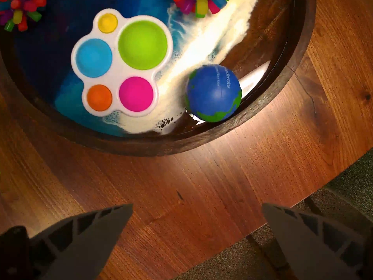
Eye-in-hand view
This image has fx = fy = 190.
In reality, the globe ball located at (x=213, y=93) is 5.9 centimetres wide.
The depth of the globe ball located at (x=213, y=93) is 18.8 centimetres.
